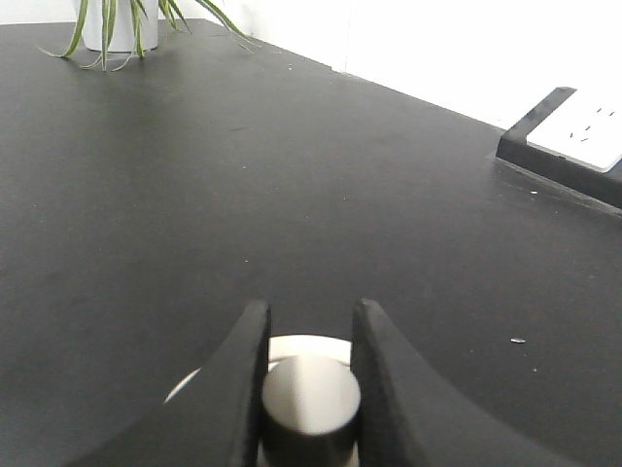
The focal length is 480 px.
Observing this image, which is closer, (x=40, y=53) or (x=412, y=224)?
(x=412, y=224)

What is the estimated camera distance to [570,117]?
499 mm

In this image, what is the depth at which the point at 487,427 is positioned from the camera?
0.227 ft

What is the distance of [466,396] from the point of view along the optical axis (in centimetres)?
24.1

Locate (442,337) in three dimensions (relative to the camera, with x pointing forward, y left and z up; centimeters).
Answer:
(27.7, -7.5, -6.9)

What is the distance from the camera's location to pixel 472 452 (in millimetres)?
62

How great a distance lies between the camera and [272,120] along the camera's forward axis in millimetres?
613

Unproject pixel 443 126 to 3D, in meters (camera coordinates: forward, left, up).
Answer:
(0.621, -0.169, 0.117)

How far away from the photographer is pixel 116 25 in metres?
0.920

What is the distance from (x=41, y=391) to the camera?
23.1cm

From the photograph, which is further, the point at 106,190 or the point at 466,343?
the point at 106,190

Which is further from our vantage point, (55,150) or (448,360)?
(55,150)

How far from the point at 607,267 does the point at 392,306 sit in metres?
0.175

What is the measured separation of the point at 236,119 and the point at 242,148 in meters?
0.105

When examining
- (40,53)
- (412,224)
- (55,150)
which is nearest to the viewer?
(412,224)

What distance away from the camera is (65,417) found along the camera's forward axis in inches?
8.62

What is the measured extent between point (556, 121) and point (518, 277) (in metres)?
0.245

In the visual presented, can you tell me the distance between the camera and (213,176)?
455 millimetres

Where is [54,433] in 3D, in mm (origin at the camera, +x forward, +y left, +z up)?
(212, 114, -95)

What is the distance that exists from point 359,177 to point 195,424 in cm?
40.9

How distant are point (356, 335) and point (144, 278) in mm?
234

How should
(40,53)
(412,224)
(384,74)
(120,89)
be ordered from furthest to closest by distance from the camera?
(40,53), (384,74), (120,89), (412,224)

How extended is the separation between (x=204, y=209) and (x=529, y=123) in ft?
1.162
